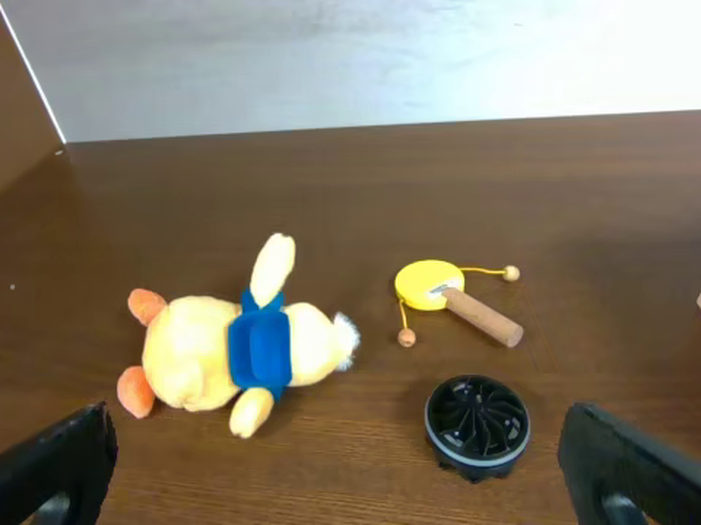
* **depth of the surface at (654, 476) (cm):** 7
* **camera range to the surface at (154, 452) (cm):** 27
* **extra camera distance the surface at (75, 366) compared to the surface at (470, 464) (cm):** 11
* **sensor-to-surface at (668, 378) distance (cm):** 27
* **the surface at (609, 460) distance from lens (cm):** 8
